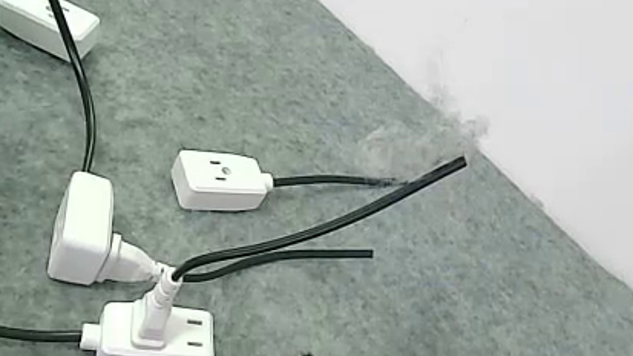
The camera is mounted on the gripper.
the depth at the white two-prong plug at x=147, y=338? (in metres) Roughly 0.300 m.
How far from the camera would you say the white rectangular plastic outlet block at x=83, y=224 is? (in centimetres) Roughly 31.1 cm.
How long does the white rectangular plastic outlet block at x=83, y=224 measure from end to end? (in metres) Roughly 0.054 m.
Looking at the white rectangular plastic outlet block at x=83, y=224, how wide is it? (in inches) Roughly 1.0 in.
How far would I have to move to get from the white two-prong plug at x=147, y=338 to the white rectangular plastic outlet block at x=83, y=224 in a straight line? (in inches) Roughly 2.4 in.
